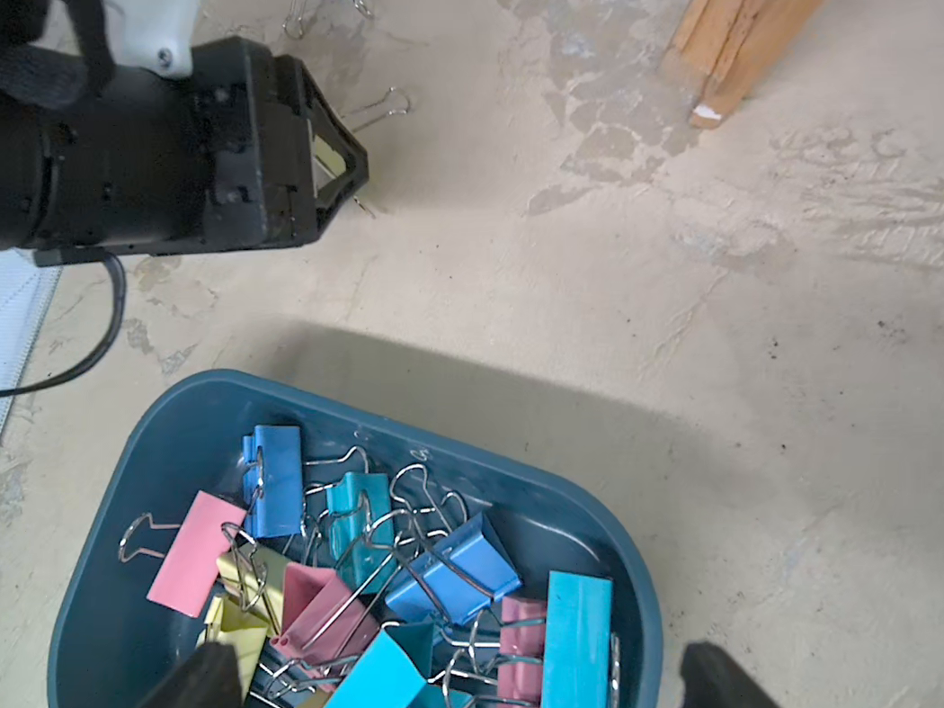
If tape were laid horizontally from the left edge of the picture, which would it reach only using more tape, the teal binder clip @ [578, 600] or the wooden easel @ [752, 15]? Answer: the wooden easel
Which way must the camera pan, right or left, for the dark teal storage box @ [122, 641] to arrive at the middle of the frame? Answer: left
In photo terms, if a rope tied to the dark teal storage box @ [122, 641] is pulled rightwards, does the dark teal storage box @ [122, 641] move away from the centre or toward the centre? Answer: toward the centre
